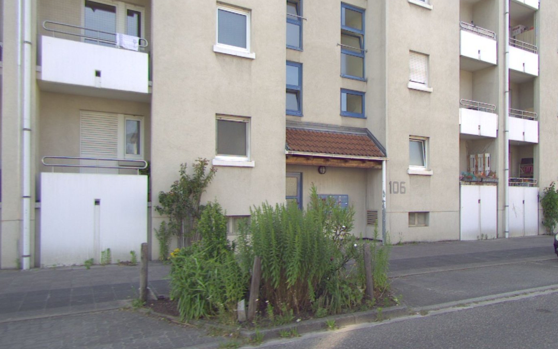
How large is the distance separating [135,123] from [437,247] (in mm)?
9195

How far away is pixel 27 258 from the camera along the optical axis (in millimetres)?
8286

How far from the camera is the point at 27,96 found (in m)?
8.46

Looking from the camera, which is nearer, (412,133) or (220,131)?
(220,131)

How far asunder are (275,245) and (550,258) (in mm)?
8777

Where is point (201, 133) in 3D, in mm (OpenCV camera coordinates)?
(-1902, -978, 10028)

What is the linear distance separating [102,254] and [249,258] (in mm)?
5291

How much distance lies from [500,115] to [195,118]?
12209 mm

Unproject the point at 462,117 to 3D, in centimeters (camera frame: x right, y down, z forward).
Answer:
(680, -203, 1440)

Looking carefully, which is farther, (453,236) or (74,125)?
(453,236)

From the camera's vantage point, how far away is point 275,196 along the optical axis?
1083cm

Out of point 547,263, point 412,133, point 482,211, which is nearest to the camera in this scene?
point 547,263

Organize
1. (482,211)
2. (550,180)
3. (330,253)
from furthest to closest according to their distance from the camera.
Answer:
(550,180) > (482,211) > (330,253)

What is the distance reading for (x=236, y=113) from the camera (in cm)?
1045

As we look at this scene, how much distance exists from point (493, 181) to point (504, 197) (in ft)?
2.63

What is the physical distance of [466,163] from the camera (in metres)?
16.0

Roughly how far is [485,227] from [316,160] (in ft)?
26.2

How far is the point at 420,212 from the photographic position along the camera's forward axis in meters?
13.5

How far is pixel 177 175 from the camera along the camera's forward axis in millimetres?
9483

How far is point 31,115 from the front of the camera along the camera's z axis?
8.73 meters

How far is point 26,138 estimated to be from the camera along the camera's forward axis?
840 cm

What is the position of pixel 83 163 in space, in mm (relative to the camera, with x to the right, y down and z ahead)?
(-4768, -260, 10057)

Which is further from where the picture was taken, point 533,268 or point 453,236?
point 453,236
